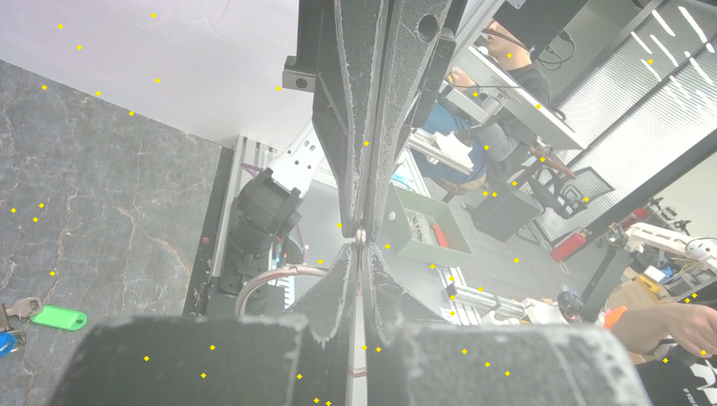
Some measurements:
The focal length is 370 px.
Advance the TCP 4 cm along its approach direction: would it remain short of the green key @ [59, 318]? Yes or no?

yes

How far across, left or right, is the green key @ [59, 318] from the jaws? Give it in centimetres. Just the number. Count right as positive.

-32.0

